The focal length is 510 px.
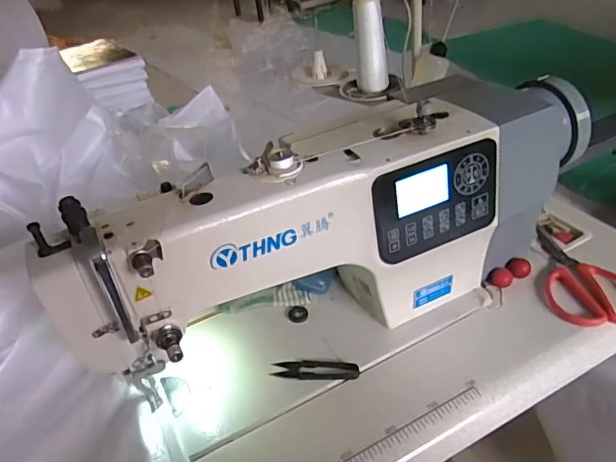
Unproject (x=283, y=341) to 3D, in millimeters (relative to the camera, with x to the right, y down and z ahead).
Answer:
(-29, 133, 613)

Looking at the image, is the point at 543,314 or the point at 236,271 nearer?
the point at 236,271

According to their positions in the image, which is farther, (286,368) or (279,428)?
(286,368)

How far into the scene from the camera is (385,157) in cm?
49.2

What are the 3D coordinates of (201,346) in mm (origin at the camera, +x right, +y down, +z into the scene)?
(-130, 141, 620)

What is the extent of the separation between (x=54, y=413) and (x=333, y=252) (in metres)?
0.358

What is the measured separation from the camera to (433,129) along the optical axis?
519mm

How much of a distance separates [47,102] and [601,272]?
914 millimetres

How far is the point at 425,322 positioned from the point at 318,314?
0.435ft

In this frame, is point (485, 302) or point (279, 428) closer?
point (279, 428)

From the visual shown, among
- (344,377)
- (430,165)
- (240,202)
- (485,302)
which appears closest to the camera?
(240,202)

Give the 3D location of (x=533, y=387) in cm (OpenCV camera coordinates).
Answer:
(24.4, 17.0, 55.0)

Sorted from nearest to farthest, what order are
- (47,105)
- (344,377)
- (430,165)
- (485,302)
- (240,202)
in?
(240,202)
(430,165)
(344,377)
(485,302)
(47,105)

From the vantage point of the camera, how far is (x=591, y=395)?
85.0 centimetres

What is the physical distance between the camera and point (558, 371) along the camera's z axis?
0.563 meters

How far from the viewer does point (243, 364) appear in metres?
0.588

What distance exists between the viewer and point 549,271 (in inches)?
25.92

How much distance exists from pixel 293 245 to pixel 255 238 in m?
0.040

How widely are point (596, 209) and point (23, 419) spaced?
7.080ft

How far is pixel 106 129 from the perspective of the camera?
109.9 centimetres

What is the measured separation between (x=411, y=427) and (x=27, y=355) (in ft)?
1.354

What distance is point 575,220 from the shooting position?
2.439 feet

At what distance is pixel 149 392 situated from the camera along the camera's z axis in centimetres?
56.0
